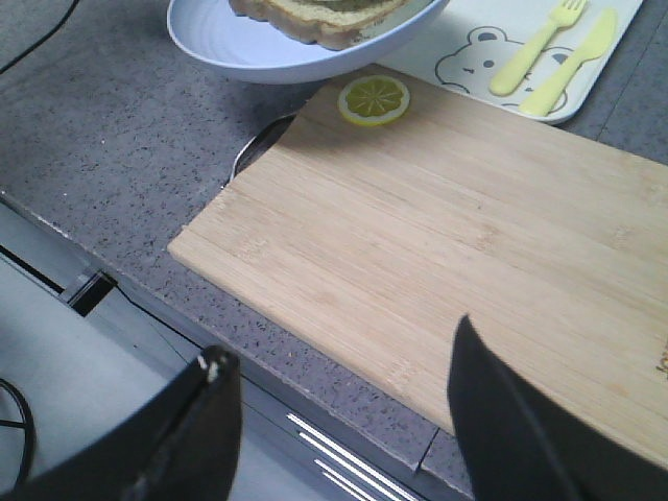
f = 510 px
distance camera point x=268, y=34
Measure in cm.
Somewhere near 42.3 cm.
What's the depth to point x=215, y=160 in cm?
Point x=215, y=160 sits about 42.7 cm away.
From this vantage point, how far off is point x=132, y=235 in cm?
About 39.2 cm.
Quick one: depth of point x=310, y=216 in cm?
About 36.6 cm.
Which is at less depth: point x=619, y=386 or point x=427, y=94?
point x=619, y=386
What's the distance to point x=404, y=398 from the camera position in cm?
Its depth is about 29.3 cm.
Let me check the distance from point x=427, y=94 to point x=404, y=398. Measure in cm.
Estimated: 25.0 cm.
